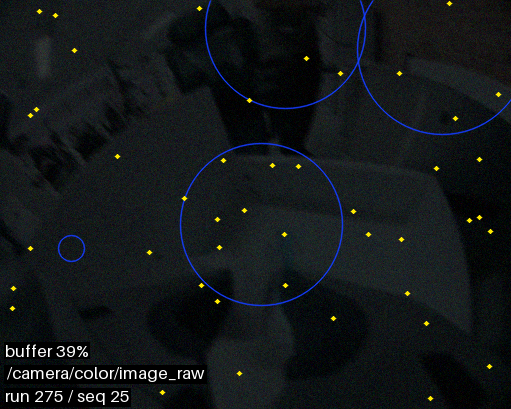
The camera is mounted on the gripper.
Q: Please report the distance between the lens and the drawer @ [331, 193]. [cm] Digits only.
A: 17.8
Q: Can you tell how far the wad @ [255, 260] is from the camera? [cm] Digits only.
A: 11.2
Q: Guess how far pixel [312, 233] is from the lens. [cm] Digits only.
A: 19.3
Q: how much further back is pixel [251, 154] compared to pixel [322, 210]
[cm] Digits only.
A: 33.6
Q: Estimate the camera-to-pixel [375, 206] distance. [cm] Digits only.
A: 16.1
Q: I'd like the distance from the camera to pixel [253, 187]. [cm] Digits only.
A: 23.1
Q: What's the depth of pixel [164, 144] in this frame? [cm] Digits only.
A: 11.7
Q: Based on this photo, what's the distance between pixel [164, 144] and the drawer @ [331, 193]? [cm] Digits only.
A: 20.3
